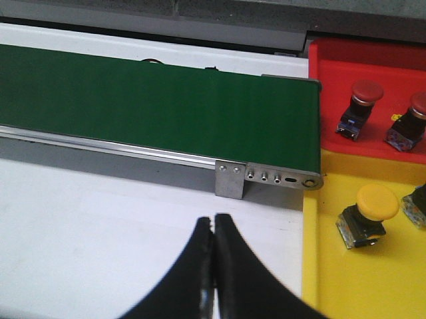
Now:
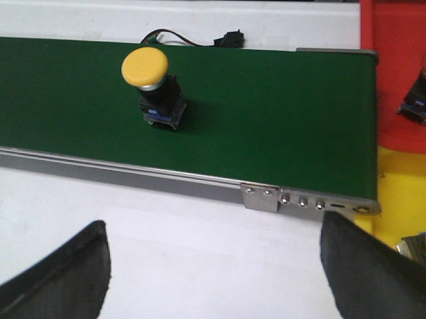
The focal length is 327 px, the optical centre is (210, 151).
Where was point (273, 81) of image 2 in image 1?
[243, 93]
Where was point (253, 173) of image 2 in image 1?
[225, 153]
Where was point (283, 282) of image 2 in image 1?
hidden
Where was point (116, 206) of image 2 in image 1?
[99, 190]
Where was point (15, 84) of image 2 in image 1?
[21, 80]
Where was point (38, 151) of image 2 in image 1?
[38, 129]
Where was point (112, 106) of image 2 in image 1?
[109, 100]
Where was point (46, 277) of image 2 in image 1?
on the gripper
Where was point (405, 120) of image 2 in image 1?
[341, 137]
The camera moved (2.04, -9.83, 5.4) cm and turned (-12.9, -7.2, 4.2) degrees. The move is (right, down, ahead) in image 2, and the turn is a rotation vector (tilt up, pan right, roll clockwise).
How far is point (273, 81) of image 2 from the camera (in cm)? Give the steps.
Match in image 1: (243, 93)
Lens distortion: small
Corrected for the turn = (243, 93) rotated by (12.9, 7.2, -4.2) degrees = (282, 6)
Parallax in y = 6 - 81 = -75 px
Pixels from centre = 6 - 151 = -145 px
Depth = (focal length * move down - pixels from centre * move ahead) / parallax = (327 * (-9.83) - (-145) * 5.4) / (-75) = (-3214.41 - (-783)) / (-75) = -2431.41 / (-75) = 32.4 cm
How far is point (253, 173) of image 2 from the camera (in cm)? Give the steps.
Match in image 1: (225, 153)
Lens distortion: small
Corrected for the turn = (225, 153) rotated by (12.9, 7.2, -4.2) degrees = (265, 75)
Parallax in y = 75 - 173 = -98 px
Pixels from centre = 75 - 151 = -76 px
Depth = (focal length * move down - pixels from centre * move ahead) / parallax = (327 * (-9.83) - (-76) * 5.4) / (-98) = (-3214.41 - (-410.4)) / (-98) = -2804.01 / (-98) = 28.6 cm
